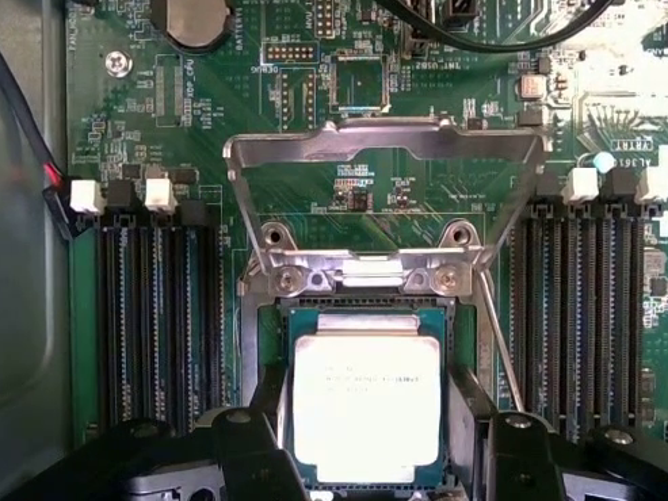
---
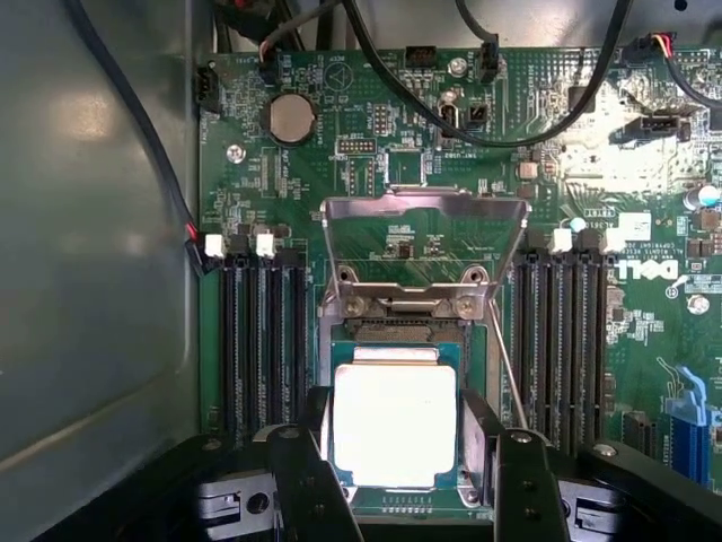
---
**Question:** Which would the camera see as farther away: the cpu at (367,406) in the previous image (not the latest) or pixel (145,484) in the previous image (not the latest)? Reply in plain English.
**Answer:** Depth comparison of the cpu at (367,406) in the previous image (not the latest) and pixel (145,484) in the previous image (not the latest): the farther is the cpu at (367,406) in the previous image (not the latest).

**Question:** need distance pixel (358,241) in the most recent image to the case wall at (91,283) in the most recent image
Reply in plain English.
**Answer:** The estimated distance from the case wall at (91,283) in the most recent image to pixel (358,241) in the most recent image is 10.1 cm.

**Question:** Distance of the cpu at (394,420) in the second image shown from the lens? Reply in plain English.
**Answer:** From where the picture was taken, the cpu at (394,420) in the second image shown is about 14.0 cm away.

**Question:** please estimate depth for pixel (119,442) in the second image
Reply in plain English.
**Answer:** Seen from the camera, pixel (119,442) in the second image lies at a depth of 14.0 cm.

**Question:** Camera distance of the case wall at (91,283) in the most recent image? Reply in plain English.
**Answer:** Relative to the camera, the case wall at (91,283) in the most recent image sits at a depth of 12.5 cm.

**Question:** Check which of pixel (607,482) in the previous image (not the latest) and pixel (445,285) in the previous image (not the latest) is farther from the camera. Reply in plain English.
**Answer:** Of the pair pixel (607,482) in the previous image (not the latest) and pixel (445,285) in the previous image (not the latest), the one farther out is pixel (445,285) in the previous image (not the latest).

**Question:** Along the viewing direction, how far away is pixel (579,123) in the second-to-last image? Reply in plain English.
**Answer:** The camera is separated from pixel (579,123) in the second-to-last image by 15.9 cm.

